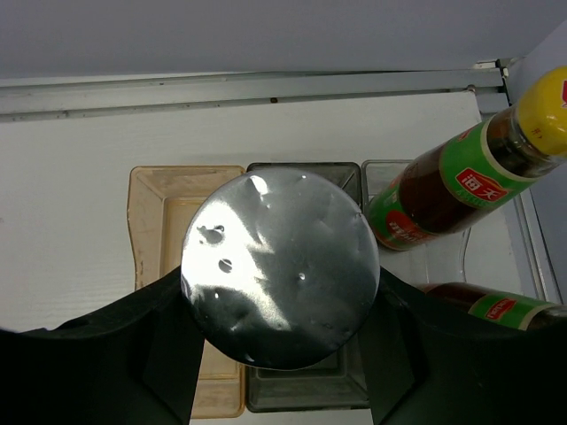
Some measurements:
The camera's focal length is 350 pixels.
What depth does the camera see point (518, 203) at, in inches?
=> Roughly 13.2 inches from the viewpoint.
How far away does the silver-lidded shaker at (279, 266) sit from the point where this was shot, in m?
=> 0.094 metres or so.
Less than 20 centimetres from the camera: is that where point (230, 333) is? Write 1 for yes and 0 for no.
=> 1
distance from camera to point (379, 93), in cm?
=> I'd say 35.0 centimetres.
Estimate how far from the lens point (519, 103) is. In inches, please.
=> About 5.2 inches.
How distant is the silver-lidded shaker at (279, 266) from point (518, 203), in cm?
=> Roughly 33.7 centimetres in a straight line.
